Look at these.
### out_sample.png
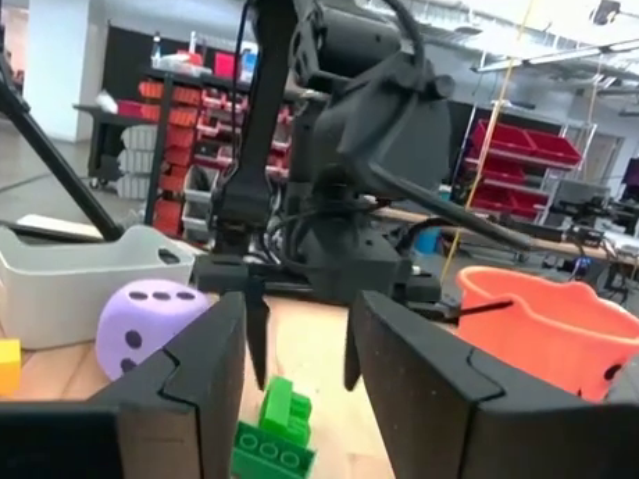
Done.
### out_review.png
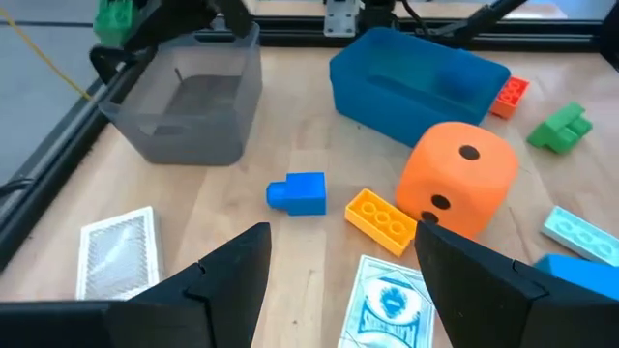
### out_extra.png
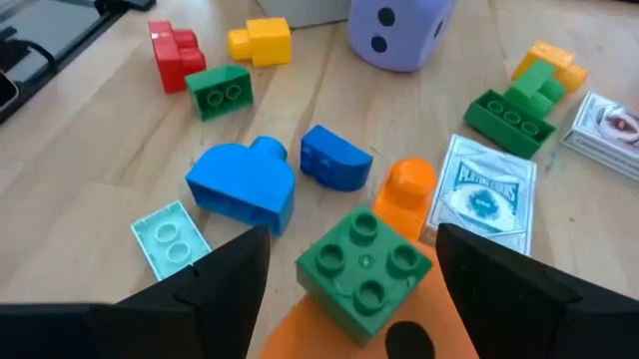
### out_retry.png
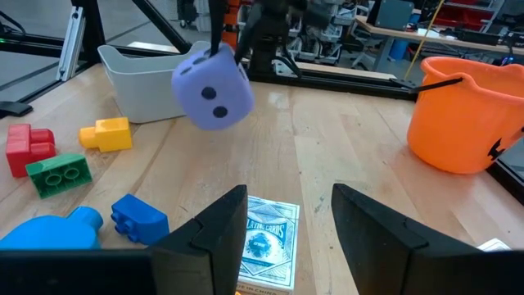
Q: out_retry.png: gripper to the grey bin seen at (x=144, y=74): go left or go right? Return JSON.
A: {"estimate": "left"}
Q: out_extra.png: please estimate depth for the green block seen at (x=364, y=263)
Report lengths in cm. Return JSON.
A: {"estimate_cm": 10.1}
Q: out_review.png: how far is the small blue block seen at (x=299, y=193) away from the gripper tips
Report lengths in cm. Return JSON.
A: {"estimate_cm": 19.3}
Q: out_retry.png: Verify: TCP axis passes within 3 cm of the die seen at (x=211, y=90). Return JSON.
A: {"estimate": false}
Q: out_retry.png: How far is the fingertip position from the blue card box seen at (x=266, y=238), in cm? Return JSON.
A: {"estimate_cm": 14.4}
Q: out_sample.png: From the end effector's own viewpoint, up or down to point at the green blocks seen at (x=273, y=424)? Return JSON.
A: {"estimate": "down"}
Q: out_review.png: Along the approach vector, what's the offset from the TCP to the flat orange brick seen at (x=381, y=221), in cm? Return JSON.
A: {"estimate_cm": 16.9}
